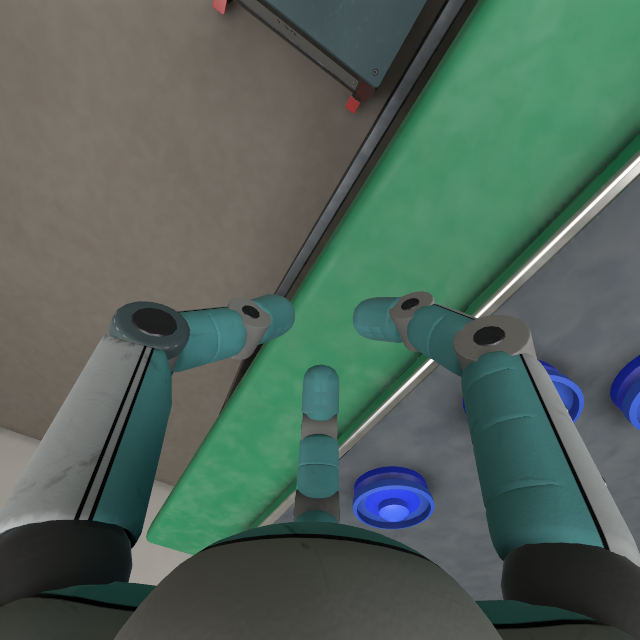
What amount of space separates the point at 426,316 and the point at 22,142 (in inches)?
55.91

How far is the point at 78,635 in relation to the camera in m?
0.037

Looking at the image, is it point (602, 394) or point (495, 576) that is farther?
point (495, 576)

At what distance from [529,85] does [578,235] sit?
13.9 centimetres

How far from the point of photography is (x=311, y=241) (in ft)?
3.025

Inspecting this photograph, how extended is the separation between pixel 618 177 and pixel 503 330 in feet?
0.859

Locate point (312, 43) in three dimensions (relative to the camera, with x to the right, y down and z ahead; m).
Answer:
(-0.016, -0.576, 0.620)

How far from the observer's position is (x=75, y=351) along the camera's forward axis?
1.378 meters

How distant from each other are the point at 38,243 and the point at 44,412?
1.007m

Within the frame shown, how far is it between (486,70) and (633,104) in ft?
0.402

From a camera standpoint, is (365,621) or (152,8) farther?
(152,8)

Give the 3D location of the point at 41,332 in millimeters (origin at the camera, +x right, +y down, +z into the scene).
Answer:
(-1246, 56, 1330)

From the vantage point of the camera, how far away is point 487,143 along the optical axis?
0.252 m

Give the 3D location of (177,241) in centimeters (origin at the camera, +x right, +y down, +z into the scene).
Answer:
(-52.7, -29.0, 110.0)

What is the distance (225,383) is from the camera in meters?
1.446

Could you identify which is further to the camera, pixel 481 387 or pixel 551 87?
pixel 551 87

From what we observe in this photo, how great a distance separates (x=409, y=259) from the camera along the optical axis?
30.5cm

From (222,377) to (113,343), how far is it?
56.41 inches

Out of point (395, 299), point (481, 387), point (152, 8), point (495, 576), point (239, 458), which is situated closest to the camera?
point (481, 387)

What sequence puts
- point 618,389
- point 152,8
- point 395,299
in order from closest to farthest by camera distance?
point 395,299
point 618,389
point 152,8

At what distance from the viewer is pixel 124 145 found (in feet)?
3.112

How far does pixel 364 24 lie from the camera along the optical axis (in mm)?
568

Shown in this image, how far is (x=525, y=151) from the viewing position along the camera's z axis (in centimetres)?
25.4
